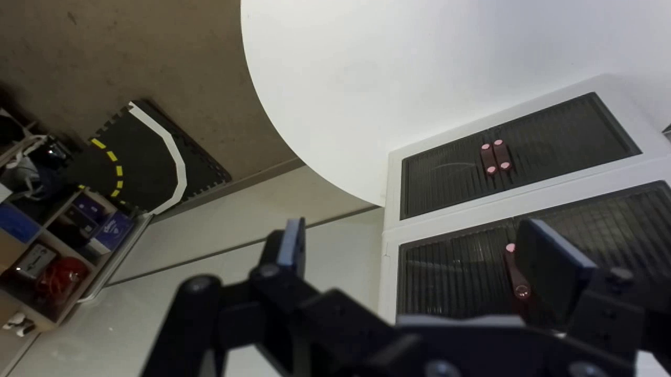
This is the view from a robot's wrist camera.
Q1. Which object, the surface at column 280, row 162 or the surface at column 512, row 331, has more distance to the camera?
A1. the surface at column 280, row 162

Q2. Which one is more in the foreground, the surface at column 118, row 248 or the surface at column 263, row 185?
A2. the surface at column 263, row 185

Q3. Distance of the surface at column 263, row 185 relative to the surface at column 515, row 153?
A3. 1.32 m

